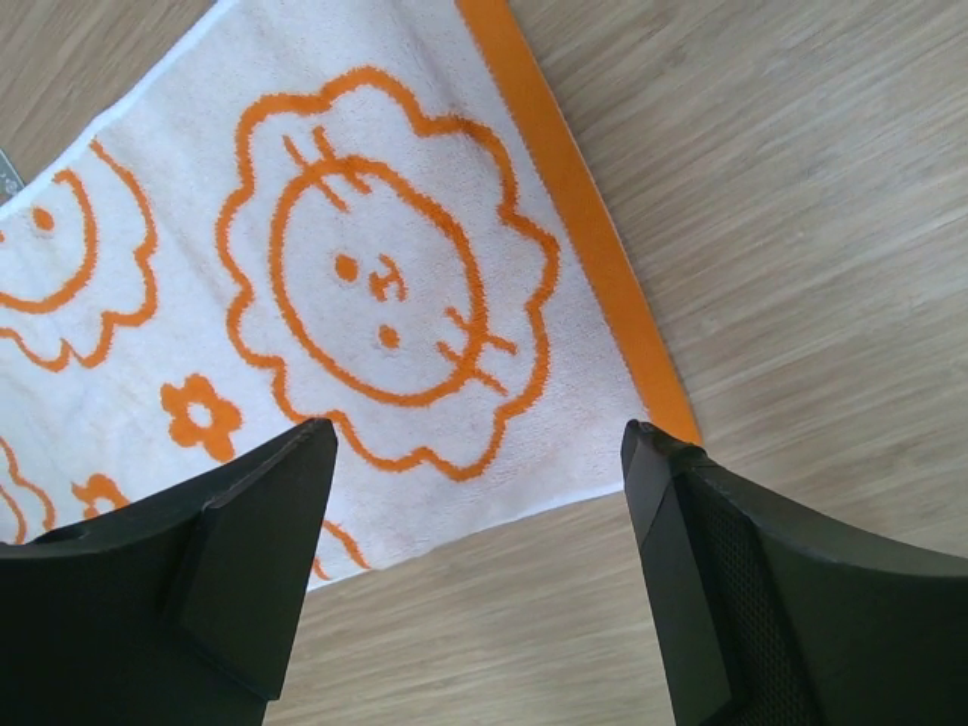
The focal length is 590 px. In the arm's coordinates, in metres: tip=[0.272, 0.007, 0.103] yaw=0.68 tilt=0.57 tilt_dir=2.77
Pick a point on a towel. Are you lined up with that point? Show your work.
Towel: at (338, 215)
Where the gripper would land: (549, 327)
Offset right in the picture ≈ -0.088 m
Offset up in the picture ≈ 0.038 m
Picture right, in the arm's axes = (cos(yaw), sin(yaw)) = (cos(0.68), sin(0.68)) = (0.778, 0.629)
Picture up, in the arm's axes = (-sin(yaw), cos(yaw)) = (-0.629, 0.778)
Move = offset right · picture right + offset up · picture up = -0.088 · (0.778, 0.629) + 0.038 · (-0.629, 0.778) = (-0.092, -0.026) m
New position = tip + move = (0.272, 0.007) + (-0.092, -0.026) = (0.180, -0.019) m
Length of the move = √((-0.092)² + (-0.026)²) = 0.096 m
Lined up (within 0.02 m)? 0.096 ≥ 0.02, so no
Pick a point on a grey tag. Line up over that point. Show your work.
Grey tag: at (11, 182)
Where the gripper would land: (549, 327)
Offset right in the picture ≈ -0.261 m
Offset up in the picture ≈ 0.044 m
Picture right, in the arm's axes = (cos(yaw), sin(yaw)) = (cos(0.68), sin(0.68)) = (0.778, 0.629)
Picture up, in the arm's axes = (-sin(yaw), cos(yaw)) = (-0.629, 0.778)
Move = offset right · picture right + offset up · picture up = -0.261 · (0.778, 0.629) + 0.044 · (-0.629, 0.778) = (-0.231, -0.130) m
New position = tip + move = (0.272, 0.007) + (-0.231, -0.130) = (0.041, -0.123) m
Length of the move = √((-0.231)² + (-0.130)²) = 0.265 m
Lined up to begin with (within 0.02 m)? 0.265 ≥ 0.02, so no
